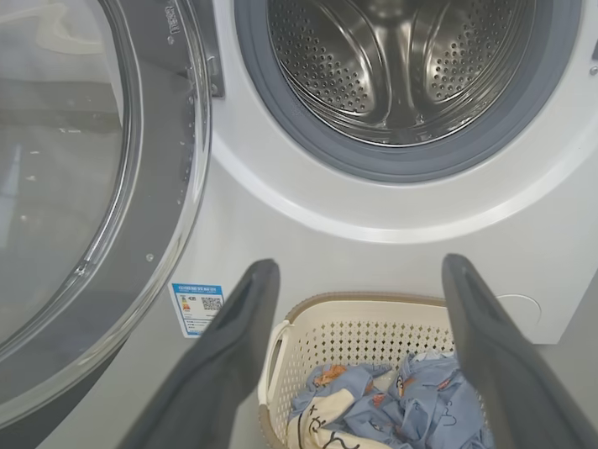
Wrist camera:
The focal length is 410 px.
Q1. Next, the distance between pixel (x=335, y=378) and pixel (x=542, y=414).
[a] 144 millimeters
[b] 270 millimeters
[c] 945 millimeters
[d] 505 millimeters
A1. [d]

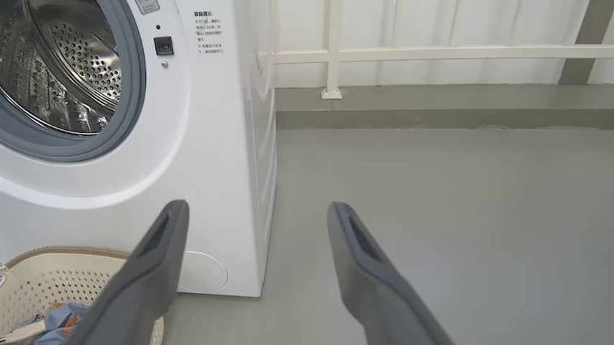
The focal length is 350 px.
Q2. Next, the distance between pixel (x=383, y=5) and the white railing at (x=469, y=50).
[a] 114 millimeters
[b] 185 millimeters
[c] 300 millimeters
[d] 488 millimeters
A2. [c]

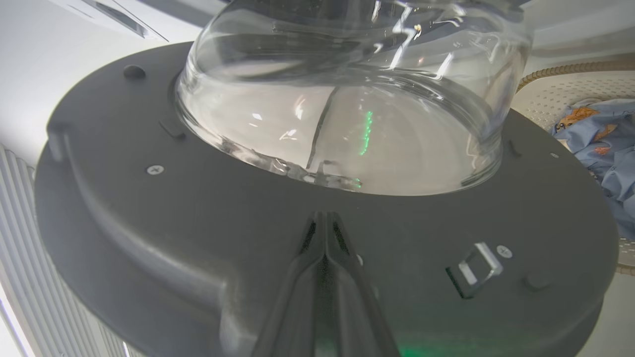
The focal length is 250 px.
Q3. Next, the distance between pixel (x=572, y=29) and pixel (x=530, y=92).
[a] 311 millimeters
[b] 158 millimeters
A3. [b]

